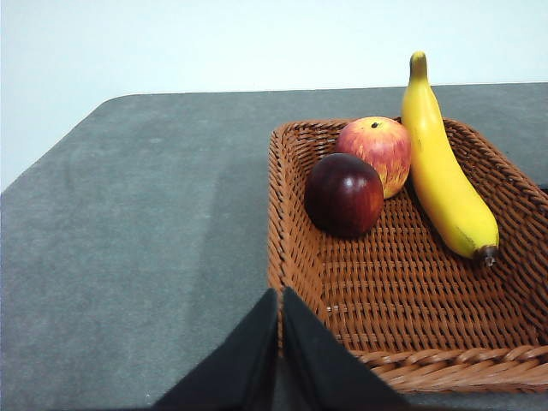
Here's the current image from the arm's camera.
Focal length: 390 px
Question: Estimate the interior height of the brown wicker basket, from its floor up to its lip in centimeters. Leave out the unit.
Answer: 5.4

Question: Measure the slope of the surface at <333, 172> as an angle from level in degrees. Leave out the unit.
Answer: 34

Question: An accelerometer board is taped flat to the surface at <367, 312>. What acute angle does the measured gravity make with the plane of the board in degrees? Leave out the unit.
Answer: 88

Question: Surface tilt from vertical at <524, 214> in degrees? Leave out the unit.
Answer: 24

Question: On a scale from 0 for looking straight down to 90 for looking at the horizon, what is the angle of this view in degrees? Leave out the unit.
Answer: 57

